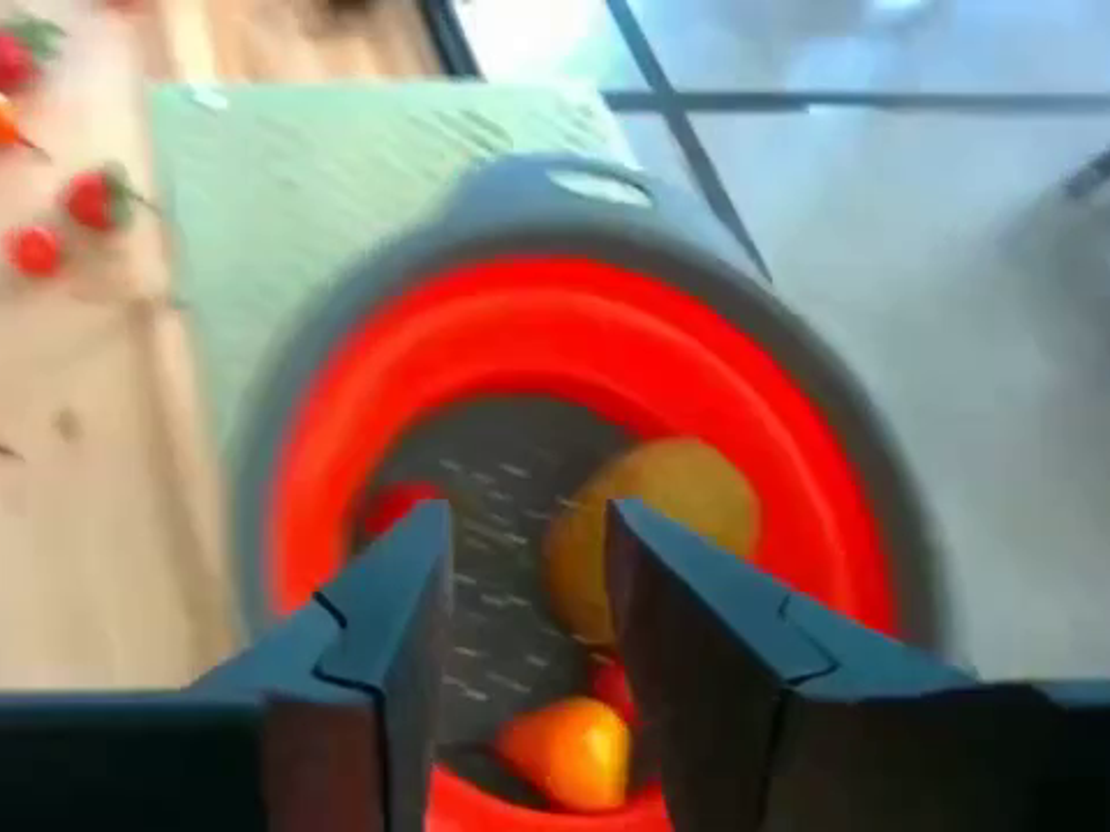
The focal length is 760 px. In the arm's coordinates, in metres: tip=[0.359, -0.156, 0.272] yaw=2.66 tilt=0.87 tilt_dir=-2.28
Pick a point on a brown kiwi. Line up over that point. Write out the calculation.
Brown kiwi: at (697, 488)
Where the gripper would land: (341, 728)
Error right in the image ≈ 0.086 m
Error up in the image ≈ 0.055 m
Image right, in the arm's axes = (cos(yaw), sin(yaw)) = (cos(2.66), sin(2.66)) = (-0.886, 0.463)
Image up, in the arm's axes = (-sin(yaw), cos(yaw)) = (-0.463, -0.886)
Move = error right × image right + error up × image up = 0.086 × (-0.886, 0.463) + 0.055 × (-0.463, -0.886) = (-0.102, -0.009) m
Goal = tip + move = (0.359, -0.156) + (-0.102, -0.009) = (0.257, -0.165) m
Distance to move = √((-0.102)² + (-0.009)²) = 0.102 m
Already lined up (within 0.02 m)? 0.102 ≥ 0.02, so no
